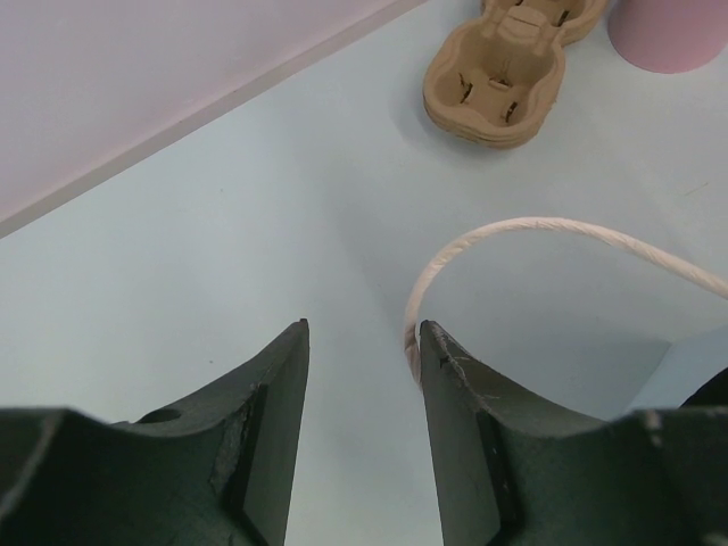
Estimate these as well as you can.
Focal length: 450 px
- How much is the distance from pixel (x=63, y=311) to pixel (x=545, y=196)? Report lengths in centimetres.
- About 49.3 cm.
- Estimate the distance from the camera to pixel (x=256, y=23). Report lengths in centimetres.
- About 43.7 cm.
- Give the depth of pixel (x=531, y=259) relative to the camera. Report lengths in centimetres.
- About 39.1 cm.
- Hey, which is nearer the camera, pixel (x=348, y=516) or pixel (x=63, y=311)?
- Pixel (x=348, y=516).
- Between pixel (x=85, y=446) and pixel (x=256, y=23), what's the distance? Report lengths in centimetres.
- About 48.7 cm.
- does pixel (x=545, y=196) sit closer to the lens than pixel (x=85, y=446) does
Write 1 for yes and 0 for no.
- 0
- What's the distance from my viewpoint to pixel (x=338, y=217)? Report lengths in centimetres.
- About 43.0 cm.
